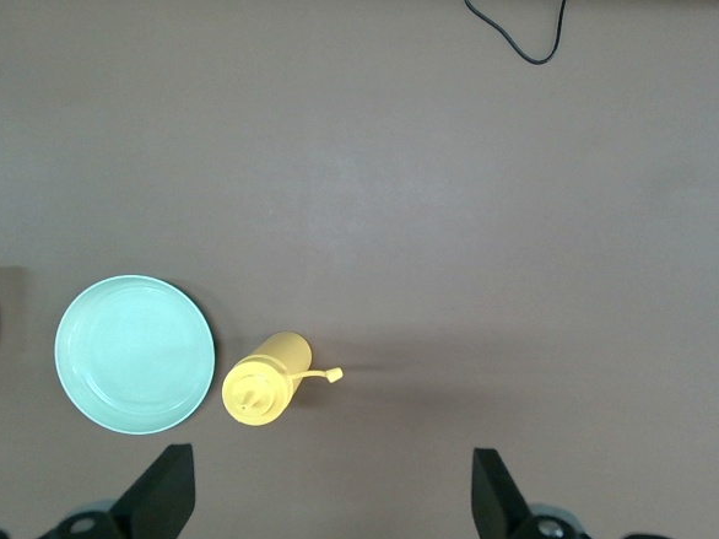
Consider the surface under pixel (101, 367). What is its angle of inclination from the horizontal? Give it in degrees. 3
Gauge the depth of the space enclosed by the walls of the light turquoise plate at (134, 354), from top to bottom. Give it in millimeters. 16
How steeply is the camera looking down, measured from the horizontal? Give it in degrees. 87
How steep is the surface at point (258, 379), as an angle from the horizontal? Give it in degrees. 16
